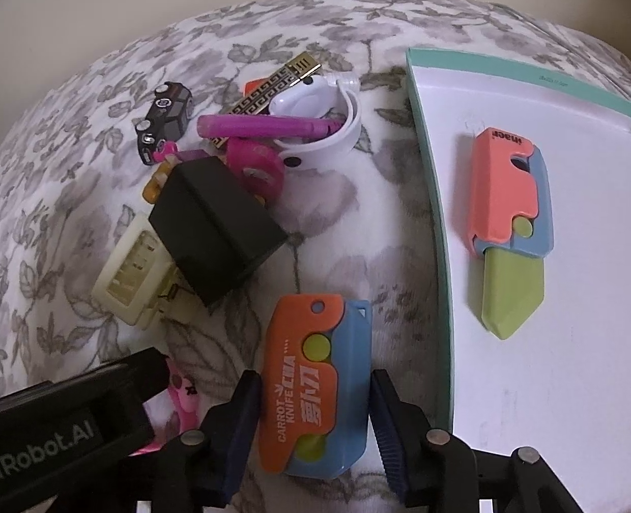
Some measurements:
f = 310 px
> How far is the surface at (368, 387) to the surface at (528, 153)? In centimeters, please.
~13.5 cm
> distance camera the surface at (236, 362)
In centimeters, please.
~13.1 cm
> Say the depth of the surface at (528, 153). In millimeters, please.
~125 mm
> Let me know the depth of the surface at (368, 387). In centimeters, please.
~10.5 cm
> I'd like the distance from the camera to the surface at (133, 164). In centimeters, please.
~20.6 cm
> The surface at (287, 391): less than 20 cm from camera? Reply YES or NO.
YES
